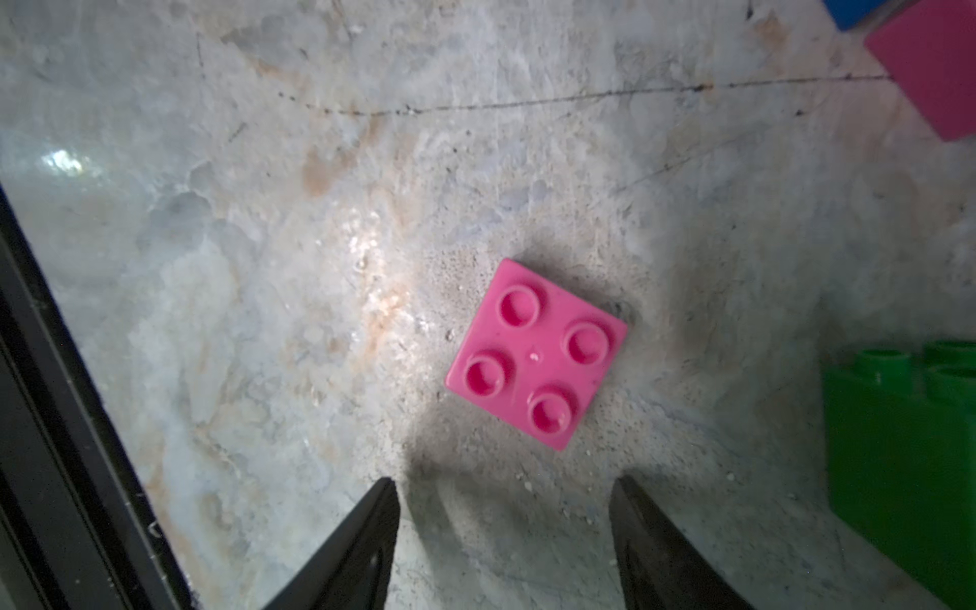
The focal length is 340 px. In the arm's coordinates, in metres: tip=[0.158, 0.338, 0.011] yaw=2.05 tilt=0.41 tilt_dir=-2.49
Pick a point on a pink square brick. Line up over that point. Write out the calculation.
Pink square brick: at (540, 346)
Going straight down, the gripper lands at: (501, 484)
Gap right in the image ≈ 0.010 m
Gap up in the image ≈ 0.041 m
Image right, in the arm's axes = (cos(yaw), sin(yaw)) = (cos(2.05), sin(2.05)) = (-0.461, 0.887)
Image up, in the arm's axes = (-sin(yaw), cos(yaw)) = (-0.887, -0.461)
Move = gap right · image right + gap up · image up = 0.010 · (-0.461, 0.887) + 0.041 · (-0.887, -0.461) = (-0.041, -0.010) m
Goal = tip + move = (0.158, 0.338) + (-0.041, -0.010) = (0.117, 0.328) m
Distance to move = √((-0.041)² + (-0.010)²) = 0.042 m
Lined up to begin with (within 0.02 m)? 0.042 ≥ 0.02, so no
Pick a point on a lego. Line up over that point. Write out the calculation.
Lego: at (900, 403)
Going straight down, the gripper lands at: (501, 484)
Gap right in the image ≈ 0.086 m
Gap up in the image ≈ 0.032 m
Image right, in the arm's axes = (cos(yaw), sin(yaw)) = (cos(2.05), sin(2.05)) = (-0.461, 0.887)
Image up, in the arm's axes = (-sin(yaw), cos(yaw)) = (-0.887, -0.461)
Move = gap right · image right + gap up · image up = 0.086 · (-0.461, 0.887) + 0.032 · (-0.887, -0.461) = (-0.068, 0.062) m
Goal = tip + move = (0.158, 0.338) + (-0.068, 0.062) = (0.090, 0.400) m
Distance to move = √((-0.068)² + 0.062²) = 0.092 m
Lined up to begin with (within 0.02 m)? 0.092 ≥ 0.02, so no
